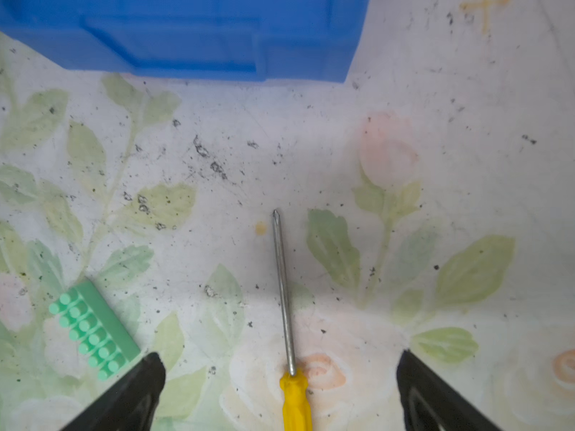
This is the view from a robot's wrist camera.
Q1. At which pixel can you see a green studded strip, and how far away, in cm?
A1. (93, 328), 14.7 cm

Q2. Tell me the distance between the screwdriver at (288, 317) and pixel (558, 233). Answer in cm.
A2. 16.4 cm.

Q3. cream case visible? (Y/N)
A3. N.

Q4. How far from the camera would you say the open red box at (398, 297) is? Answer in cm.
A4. No open red box in this image.

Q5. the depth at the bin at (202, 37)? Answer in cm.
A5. 10.4 cm.

